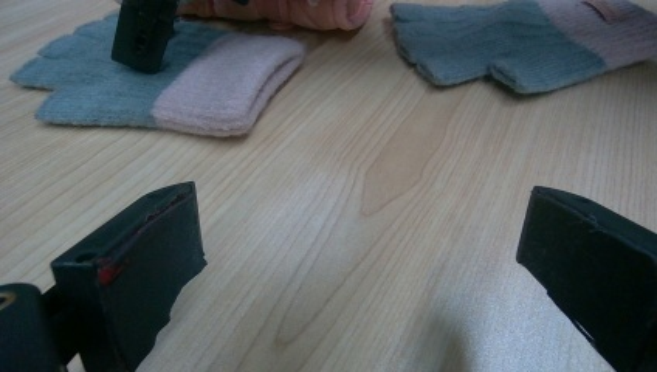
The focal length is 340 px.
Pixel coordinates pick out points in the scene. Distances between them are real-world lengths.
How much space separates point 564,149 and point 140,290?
18.5 cm

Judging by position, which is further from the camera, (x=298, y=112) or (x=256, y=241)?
(x=298, y=112)

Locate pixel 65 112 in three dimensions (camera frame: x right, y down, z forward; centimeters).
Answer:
(-13.6, -3.8, 17.3)

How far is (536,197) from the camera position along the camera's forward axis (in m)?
0.082

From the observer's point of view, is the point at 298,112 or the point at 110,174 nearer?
the point at 110,174

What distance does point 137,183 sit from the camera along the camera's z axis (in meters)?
0.152

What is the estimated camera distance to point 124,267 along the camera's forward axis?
60 mm

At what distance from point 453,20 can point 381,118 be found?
10.4 cm

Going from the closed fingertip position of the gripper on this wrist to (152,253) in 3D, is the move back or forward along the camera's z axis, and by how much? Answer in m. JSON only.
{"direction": "back", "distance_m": 0.045}

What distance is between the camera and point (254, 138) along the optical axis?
17.0cm

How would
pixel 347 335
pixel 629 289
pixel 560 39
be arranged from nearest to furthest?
pixel 629 289 → pixel 347 335 → pixel 560 39

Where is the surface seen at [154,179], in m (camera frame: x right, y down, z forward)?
(-0.080, -0.003, 0.153)

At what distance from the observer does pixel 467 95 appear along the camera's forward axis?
0.191 metres

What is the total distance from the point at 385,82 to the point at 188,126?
11.2 cm

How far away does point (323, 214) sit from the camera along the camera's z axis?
0.141m

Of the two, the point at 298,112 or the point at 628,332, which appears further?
the point at 298,112

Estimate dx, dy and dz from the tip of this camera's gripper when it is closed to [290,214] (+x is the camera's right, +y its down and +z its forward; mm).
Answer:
(-25, 4, 27)

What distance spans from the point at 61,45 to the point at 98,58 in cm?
3.0

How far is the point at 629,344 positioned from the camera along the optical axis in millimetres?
62

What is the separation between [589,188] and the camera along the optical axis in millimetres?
148

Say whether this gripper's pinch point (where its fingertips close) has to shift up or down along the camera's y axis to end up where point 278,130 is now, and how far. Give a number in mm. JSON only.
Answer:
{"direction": "up", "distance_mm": 36}

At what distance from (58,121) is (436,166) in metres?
0.193

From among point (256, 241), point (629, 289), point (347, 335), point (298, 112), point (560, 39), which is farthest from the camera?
point (560, 39)

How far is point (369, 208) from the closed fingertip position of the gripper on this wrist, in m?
0.030

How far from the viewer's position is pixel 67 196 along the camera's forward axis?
0.147 m

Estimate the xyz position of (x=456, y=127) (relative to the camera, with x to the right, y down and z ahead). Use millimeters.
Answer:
(66, -30, 173)
